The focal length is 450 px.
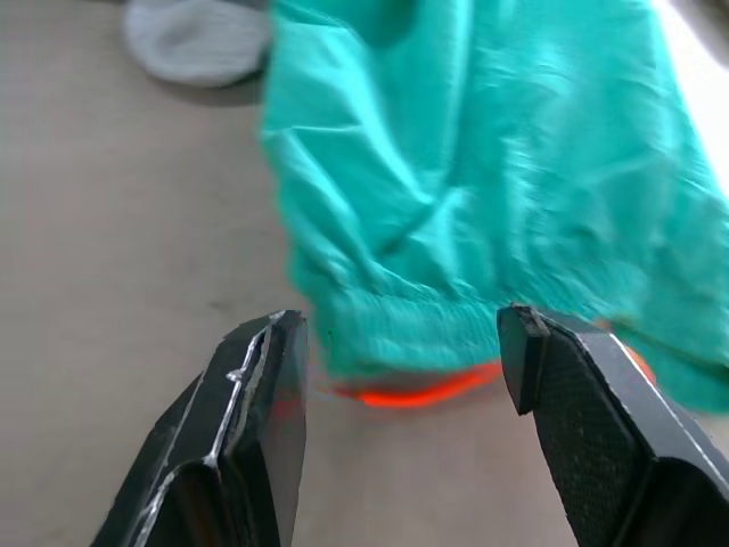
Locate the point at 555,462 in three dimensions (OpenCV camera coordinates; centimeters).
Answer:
(3.4, 3.4, 8.0)

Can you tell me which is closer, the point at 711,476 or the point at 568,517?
the point at 711,476

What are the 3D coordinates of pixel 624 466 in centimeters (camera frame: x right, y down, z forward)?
(3.6, 2.7, 6.1)

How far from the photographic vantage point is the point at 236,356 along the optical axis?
2.89 inches

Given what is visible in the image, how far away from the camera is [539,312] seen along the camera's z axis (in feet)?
0.297

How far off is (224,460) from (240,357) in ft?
0.060

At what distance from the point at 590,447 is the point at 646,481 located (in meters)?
0.011

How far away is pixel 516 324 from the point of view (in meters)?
0.092

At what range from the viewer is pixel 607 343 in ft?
0.242

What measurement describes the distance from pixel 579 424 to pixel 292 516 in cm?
5.0

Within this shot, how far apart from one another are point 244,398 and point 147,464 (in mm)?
15

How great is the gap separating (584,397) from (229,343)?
5.8 cm

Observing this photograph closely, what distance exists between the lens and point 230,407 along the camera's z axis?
0.211 ft

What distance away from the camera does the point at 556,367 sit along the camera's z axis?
0.080m

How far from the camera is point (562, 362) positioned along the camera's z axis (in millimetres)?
78

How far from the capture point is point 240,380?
0.226 feet

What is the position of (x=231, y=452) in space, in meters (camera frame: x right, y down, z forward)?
(-0.018, 0.024, 0.060)

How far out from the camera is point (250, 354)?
0.074 m
